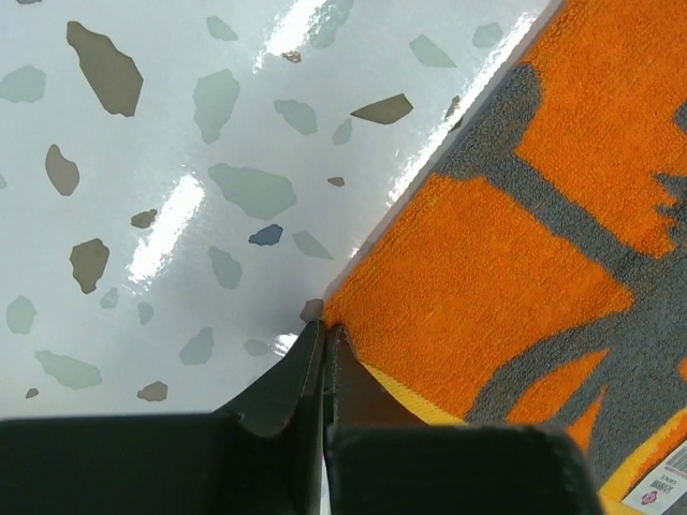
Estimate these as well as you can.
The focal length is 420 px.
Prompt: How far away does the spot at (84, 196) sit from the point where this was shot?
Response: 12.5 cm.

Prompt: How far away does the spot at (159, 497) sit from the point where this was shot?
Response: 3.0 cm.

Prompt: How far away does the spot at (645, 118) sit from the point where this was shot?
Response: 13.7 cm.

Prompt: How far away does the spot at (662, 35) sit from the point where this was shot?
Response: 13.0 cm.

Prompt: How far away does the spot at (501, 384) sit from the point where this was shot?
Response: 16.4 cm.

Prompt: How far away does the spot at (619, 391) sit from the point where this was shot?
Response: 17.4 cm.

